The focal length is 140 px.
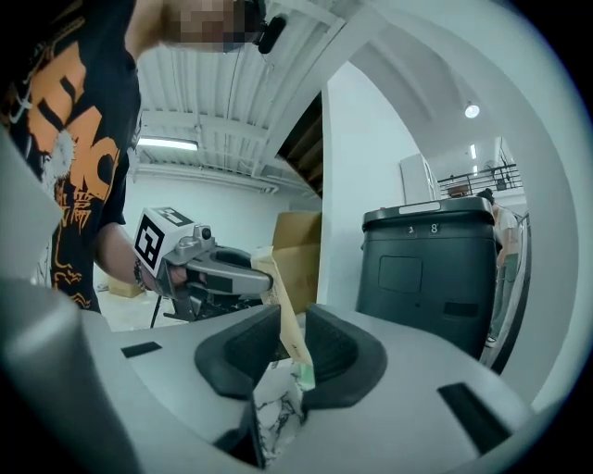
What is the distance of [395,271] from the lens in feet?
1.42

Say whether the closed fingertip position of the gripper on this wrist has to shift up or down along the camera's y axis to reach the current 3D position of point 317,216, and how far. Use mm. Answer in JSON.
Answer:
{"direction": "up", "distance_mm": 154}

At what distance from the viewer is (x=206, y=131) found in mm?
1777

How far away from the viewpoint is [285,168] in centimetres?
259.0

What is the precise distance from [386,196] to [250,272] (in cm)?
127.1

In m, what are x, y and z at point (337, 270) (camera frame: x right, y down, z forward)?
(0.238, 0.216, 0.750)

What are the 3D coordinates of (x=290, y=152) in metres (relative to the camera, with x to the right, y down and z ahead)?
(-0.081, -1.361, 2.178)

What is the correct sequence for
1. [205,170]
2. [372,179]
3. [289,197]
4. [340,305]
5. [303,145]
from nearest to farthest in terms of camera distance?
1. [340,305]
2. [372,179]
3. [303,145]
4. [205,170]
5. [289,197]

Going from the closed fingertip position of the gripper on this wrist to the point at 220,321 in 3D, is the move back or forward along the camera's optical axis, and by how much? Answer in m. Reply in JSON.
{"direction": "back", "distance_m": 0.042}

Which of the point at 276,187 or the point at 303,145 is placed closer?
the point at 303,145

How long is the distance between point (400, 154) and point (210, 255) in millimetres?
2122

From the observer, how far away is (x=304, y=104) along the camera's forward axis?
1231mm

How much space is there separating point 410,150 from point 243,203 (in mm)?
3575

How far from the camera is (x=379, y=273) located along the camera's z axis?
0.48 metres

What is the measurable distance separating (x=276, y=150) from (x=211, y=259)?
2359 mm

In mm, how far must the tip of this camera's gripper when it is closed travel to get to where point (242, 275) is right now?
69

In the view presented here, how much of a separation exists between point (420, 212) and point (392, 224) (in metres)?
0.13

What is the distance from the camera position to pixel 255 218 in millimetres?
3448

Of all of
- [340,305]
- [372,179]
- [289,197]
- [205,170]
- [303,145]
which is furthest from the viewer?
[289,197]

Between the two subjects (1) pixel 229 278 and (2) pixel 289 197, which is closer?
(1) pixel 229 278

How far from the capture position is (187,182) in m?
2.77

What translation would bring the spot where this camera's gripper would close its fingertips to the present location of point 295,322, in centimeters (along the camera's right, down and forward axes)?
(0.7, 6.9, 6.2)

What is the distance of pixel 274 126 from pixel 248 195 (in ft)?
6.88

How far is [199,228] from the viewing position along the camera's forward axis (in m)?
0.18

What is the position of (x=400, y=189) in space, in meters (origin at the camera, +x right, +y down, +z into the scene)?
(1.100, -0.451, 1.221)

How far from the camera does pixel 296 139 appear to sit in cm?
195.7

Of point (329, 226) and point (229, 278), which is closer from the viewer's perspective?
point (229, 278)
